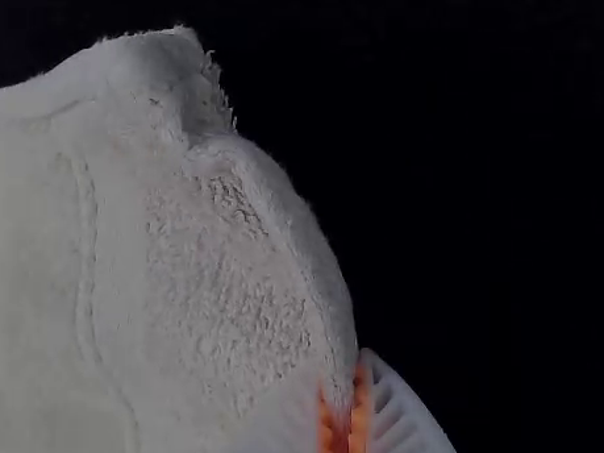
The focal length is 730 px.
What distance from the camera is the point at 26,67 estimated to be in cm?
25.1

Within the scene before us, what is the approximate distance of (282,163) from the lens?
0.203 m

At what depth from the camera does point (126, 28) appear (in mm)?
228

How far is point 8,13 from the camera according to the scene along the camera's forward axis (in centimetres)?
25.7

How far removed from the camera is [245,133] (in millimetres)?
208
